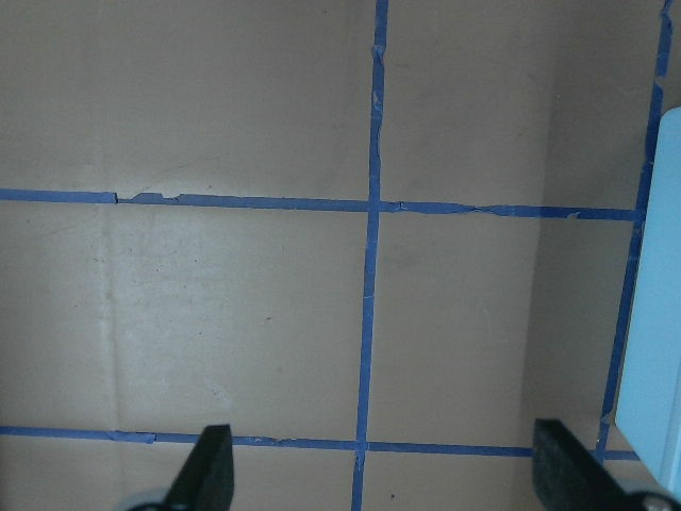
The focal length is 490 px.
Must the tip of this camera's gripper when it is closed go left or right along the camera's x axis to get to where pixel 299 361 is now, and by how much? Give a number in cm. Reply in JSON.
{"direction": "left", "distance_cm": 5.3}

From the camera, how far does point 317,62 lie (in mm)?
419

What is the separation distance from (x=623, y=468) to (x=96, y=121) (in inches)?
23.63

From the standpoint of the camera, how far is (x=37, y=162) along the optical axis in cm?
44.2

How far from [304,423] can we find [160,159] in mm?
285

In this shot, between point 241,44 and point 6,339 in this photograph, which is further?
point 6,339

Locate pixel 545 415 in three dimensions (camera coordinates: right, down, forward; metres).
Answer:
(0.198, 0.157, 0.483)

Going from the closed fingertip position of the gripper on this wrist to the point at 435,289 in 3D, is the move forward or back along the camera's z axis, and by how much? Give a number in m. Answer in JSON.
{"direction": "forward", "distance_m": 0.299}

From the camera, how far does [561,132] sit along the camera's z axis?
427 mm

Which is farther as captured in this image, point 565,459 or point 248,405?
point 248,405

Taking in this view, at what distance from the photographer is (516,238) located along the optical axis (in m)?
0.447

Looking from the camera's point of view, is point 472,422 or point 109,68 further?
point 472,422

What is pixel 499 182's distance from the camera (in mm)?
437

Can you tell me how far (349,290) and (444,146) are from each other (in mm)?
154

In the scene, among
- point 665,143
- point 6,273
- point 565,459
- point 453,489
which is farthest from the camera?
point 453,489

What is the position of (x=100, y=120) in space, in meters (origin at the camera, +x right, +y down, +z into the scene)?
(-0.212, -0.118, 0.433)

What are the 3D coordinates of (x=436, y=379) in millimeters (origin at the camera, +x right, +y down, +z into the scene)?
(91, 120, 478)

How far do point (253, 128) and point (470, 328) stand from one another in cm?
27.0

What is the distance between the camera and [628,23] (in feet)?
1.335

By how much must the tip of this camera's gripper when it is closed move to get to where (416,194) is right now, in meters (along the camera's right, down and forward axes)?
(0.054, -0.112, 0.281)

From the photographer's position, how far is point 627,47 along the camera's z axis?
41.1 centimetres

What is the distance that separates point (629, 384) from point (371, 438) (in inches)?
9.65

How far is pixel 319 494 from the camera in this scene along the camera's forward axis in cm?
50.8

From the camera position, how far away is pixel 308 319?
1.535 ft

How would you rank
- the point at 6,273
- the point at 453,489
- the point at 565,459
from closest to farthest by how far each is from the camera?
1. the point at 565,459
2. the point at 6,273
3. the point at 453,489

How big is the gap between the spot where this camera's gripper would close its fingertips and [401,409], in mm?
341

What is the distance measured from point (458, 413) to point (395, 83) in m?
0.315
